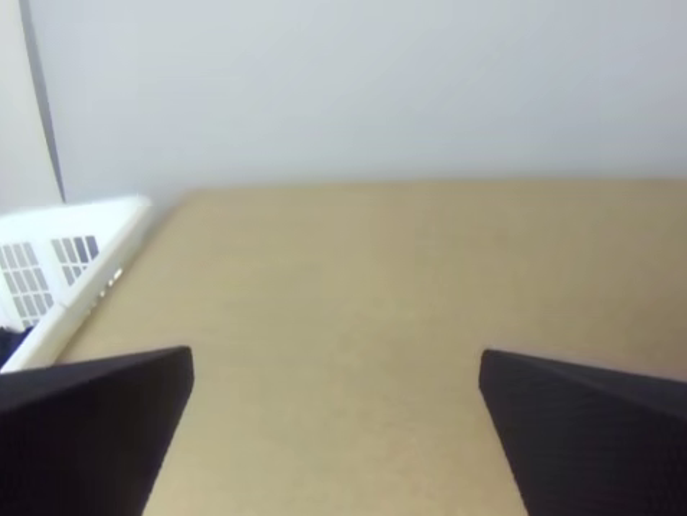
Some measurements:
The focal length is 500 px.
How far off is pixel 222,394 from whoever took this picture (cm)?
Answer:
30.2 cm.
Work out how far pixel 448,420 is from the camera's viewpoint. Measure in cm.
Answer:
27.2 cm.
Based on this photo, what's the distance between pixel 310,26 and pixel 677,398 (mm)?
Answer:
736 mm.
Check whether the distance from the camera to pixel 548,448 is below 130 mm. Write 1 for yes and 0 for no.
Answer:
1
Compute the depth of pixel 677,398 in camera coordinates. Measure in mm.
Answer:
55 mm.
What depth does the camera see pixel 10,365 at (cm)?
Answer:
28.5 cm.
